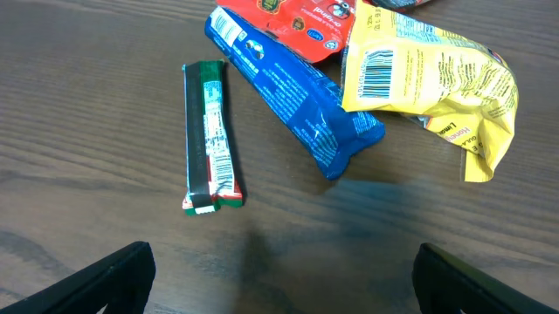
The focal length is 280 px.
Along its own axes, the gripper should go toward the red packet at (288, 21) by 0.6 cm right and 7.1 cm up.
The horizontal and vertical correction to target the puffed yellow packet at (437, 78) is 9.8 cm right and 3.9 cm up.
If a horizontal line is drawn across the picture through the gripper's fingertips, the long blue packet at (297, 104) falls above it.
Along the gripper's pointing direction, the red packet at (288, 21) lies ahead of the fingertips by 17.1 cm.
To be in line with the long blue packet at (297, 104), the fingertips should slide 1.2 cm right.
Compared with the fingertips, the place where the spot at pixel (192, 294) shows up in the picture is lower.
